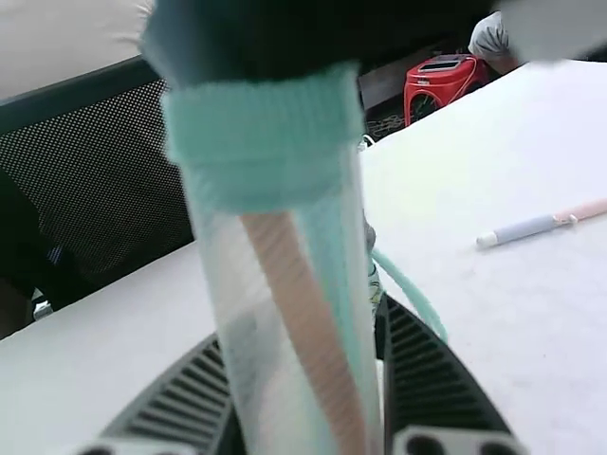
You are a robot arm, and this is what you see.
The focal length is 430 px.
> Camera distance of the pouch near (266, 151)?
9.0 cm or so.
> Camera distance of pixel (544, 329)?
27.7 cm or so.
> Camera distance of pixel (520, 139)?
48.5 cm or so.
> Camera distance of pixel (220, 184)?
9.4 cm or so.
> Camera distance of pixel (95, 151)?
65.4 cm or so.
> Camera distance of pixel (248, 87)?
8.7 cm or so.
